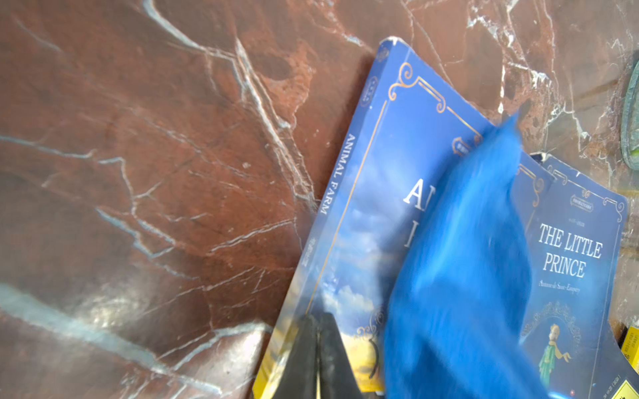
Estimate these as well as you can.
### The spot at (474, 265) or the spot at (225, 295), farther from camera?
the spot at (474, 265)

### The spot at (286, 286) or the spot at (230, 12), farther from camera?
the spot at (286, 286)

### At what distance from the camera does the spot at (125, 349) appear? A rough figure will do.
3 inches

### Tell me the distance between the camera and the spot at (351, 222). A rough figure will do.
4 inches

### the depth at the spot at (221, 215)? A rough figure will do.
3 inches

